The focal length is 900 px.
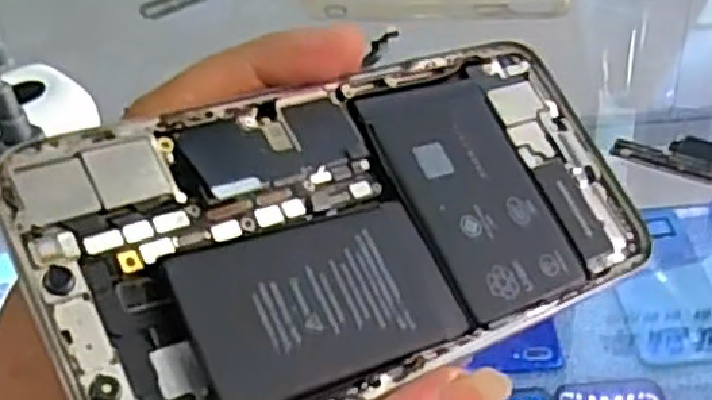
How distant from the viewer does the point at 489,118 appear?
8.73 inches

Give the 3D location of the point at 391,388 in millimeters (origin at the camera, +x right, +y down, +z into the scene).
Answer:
(7, 37, 174)

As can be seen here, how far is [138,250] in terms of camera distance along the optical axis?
0.555 feet

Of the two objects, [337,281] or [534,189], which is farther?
[534,189]

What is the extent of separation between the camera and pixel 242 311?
6.58 inches

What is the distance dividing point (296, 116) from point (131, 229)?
0.048 m

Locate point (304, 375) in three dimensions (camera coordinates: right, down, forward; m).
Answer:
(-0.009, 0.032, 0.165)

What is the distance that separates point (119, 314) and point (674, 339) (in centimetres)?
56.6

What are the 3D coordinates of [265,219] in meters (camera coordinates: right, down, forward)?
(-0.018, 0.004, 0.183)

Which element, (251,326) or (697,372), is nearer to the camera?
(251,326)

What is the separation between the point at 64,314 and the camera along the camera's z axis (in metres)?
0.158

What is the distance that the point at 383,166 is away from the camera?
20.2cm

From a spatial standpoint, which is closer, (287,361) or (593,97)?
(287,361)

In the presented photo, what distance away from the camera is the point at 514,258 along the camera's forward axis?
20.3 cm

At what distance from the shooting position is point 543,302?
0.200 m

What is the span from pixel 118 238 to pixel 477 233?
0.079m

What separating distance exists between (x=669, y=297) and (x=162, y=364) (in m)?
0.586

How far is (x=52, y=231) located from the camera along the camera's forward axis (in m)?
0.163

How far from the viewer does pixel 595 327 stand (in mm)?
662

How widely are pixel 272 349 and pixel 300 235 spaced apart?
0.027 m

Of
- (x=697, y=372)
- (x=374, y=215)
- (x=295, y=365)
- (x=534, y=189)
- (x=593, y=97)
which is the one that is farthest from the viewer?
(x=697, y=372)

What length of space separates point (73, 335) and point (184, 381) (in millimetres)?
21

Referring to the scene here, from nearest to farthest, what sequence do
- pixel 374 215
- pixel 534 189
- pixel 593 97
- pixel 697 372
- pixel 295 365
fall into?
pixel 295 365 → pixel 374 215 → pixel 534 189 → pixel 593 97 → pixel 697 372
